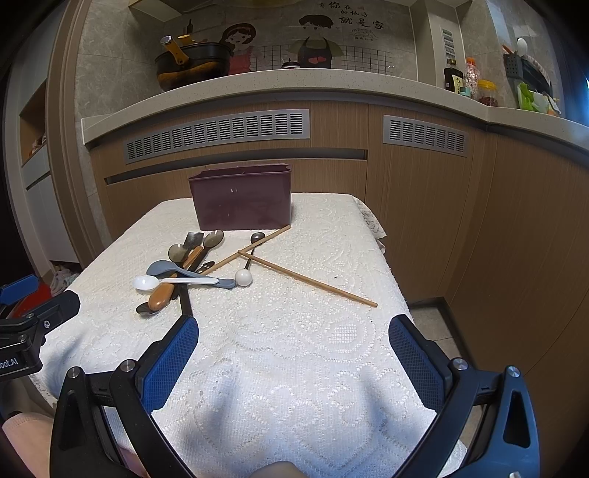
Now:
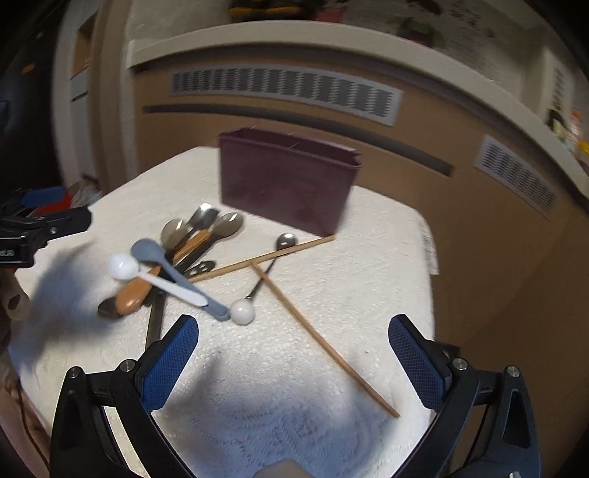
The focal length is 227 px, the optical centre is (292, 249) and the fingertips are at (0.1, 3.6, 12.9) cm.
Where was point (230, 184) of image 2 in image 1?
[204, 216]
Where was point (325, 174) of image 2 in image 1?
[271, 190]
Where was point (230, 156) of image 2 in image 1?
[200, 192]
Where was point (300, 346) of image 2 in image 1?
[289, 286]
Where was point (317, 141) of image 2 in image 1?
[258, 165]
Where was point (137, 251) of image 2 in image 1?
[153, 270]
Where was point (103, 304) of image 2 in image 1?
[138, 308]
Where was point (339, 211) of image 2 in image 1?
[288, 210]
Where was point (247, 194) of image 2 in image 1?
[218, 219]
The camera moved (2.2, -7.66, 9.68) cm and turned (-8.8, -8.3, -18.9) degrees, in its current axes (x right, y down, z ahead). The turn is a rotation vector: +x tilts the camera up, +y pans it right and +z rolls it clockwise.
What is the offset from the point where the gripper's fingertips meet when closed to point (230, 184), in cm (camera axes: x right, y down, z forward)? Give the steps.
In image 1: (204, 216)
Lens distortion: small
With the camera's turn undone = (204, 216) rotated by (8.8, 8.3, 18.9) degrees = (258, 160)
Shift in x = 258 - 230 = 28 px
Pixels from centre = 258 - 292 = -34 px
Depth = (focal length * move right - pixels from centre * move ahead) / shift = (227 * 2.2 - (-34) * 9.68) / 28 = (499.4 - (-329.12)) / 28 = 828.52 / 28 = 29.6 cm
Right of the camera ~ -8.6 cm
Down from the camera ~ -8.9 cm
From the fingertips = (right, down, depth) - fingertips = (-8.6, -8.9, 29.6) - (0.1, 3.6, 12.9) = (-8.7, -12.5, 16.7) cm
If I closed now, would that point be between the fingertips? no
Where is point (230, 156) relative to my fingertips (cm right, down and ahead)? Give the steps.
In image 1: (200, 192)
Lens distortion: small
With the camera's turn undone = (200, 192) rotated by (8.8, 8.3, 18.9) degrees = (261, 134)
Shift in x = 261 - 230 = 31 px
Pixels from centre = 261 - 292 = -31 px
Depth = (focal length * move right - pixels from centre * move ahead) / shift = (227 * 2.2 - (-31) * 9.68) / 31 = (499.4 - (-300.08)) / 31 = 799.48 / 31 = 25.8 cm
Right of the camera ~ -7.7 cm
Down from the camera ~ -11.6 cm
From the fingertips = (right, down, depth) - fingertips = (-7.7, -11.6, 25.8) - (0.1, 3.6, 12.9) = (-7.8, -15.2, 12.9) cm
If I closed now, would that point be between the fingertips? no
